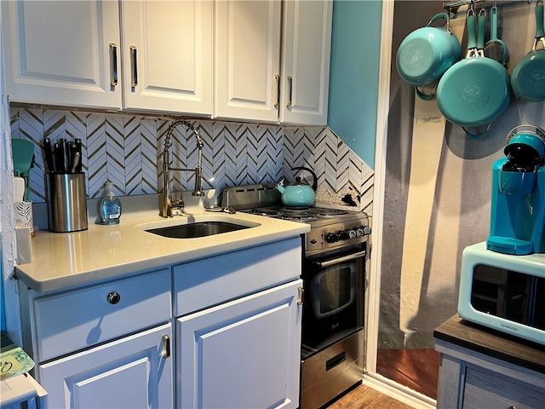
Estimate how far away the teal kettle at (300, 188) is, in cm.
225.4
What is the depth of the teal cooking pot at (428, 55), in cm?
176.8
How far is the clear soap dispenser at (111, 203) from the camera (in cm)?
174.3
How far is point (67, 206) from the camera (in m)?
1.57
